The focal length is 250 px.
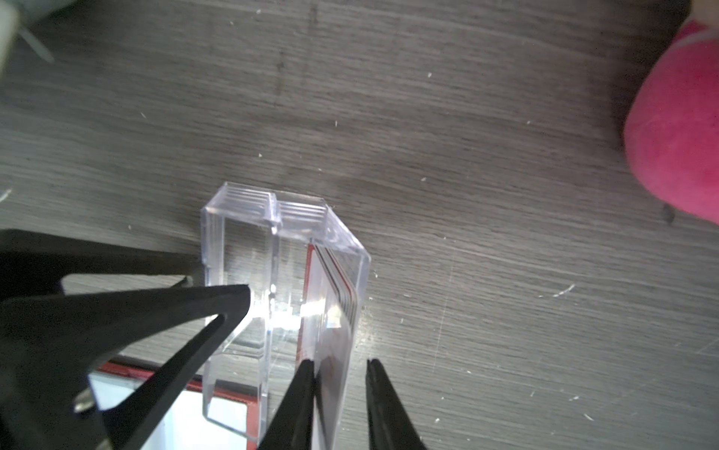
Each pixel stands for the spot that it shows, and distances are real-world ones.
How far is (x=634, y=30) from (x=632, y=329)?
14.6 cm

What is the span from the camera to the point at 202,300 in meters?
0.102

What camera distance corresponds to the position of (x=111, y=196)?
0.149 meters

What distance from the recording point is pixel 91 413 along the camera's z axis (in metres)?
0.071

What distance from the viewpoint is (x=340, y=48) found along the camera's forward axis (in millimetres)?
122

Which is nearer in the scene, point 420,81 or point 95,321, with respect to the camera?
point 95,321

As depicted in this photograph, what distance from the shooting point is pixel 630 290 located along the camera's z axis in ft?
0.458

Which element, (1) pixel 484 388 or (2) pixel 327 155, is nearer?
(2) pixel 327 155

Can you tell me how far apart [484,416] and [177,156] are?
0.244 meters

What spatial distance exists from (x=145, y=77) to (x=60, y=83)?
0.049 m

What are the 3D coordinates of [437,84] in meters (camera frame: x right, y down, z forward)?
(0.045, -0.065, 0.123)

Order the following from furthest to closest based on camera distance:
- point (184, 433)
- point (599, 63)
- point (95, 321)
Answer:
point (184, 433) → point (599, 63) → point (95, 321)

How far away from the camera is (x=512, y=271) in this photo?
14.2 cm

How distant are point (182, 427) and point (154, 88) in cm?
21.1

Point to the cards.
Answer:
(342, 291)

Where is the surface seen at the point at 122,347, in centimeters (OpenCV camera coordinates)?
(-7.1, 3.6, 8.0)

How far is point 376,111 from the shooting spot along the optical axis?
0.128 metres

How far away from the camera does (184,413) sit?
0.178 meters
